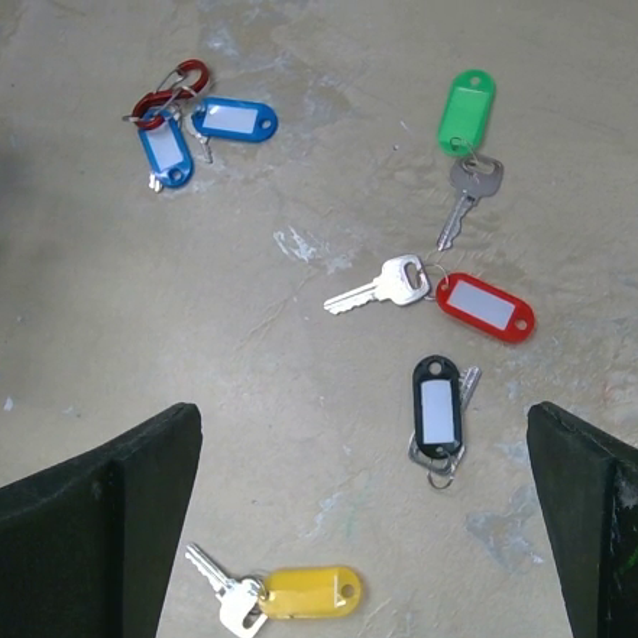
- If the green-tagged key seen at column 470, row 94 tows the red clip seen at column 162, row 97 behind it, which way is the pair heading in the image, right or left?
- Right
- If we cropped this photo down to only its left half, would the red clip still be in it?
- Yes
